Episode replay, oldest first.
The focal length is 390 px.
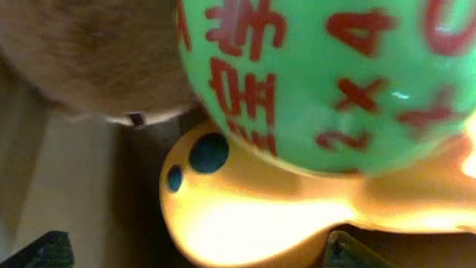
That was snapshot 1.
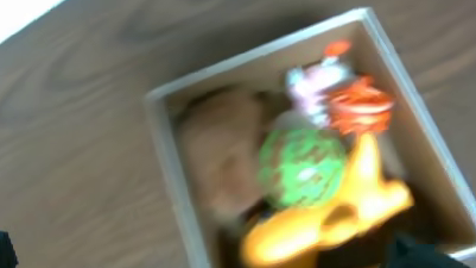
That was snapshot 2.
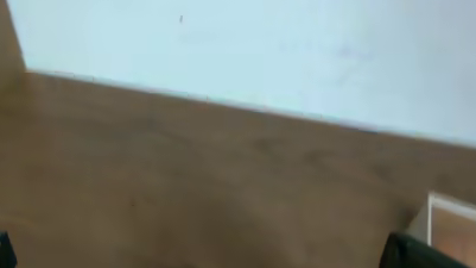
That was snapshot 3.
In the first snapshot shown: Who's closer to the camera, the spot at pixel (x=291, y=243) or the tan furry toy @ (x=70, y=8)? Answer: The tan furry toy @ (x=70, y=8) sits closer.
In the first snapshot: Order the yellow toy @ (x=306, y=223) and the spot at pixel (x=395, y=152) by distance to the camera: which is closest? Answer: The spot at pixel (x=395, y=152) is the nearer one.
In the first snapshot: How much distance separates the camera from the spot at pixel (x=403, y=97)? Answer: Approximately 6.6 centimetres.
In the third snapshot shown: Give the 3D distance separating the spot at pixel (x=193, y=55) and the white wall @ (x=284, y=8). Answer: Roughly 18.4 centimetres in a straight line.
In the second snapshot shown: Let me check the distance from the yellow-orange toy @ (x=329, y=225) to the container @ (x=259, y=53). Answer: Somewhere around 14.6 centimetres.
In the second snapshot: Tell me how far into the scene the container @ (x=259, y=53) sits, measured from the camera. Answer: It's roughly 32.2 centimetres from the lens.
